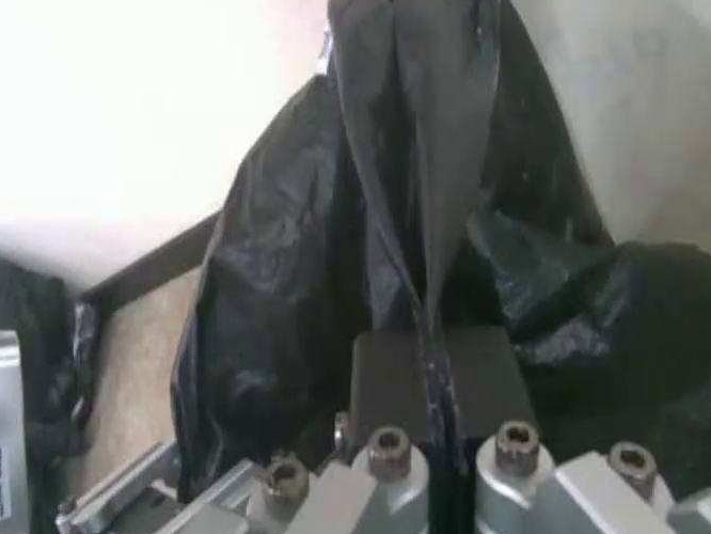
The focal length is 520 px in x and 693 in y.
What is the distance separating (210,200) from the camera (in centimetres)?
66.9

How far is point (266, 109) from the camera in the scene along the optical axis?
1.828 ft

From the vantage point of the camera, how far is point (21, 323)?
0.762 metres

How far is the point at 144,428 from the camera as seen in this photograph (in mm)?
661

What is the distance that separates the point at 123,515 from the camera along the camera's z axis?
0.615 ft

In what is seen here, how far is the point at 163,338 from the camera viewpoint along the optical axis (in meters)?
0.703
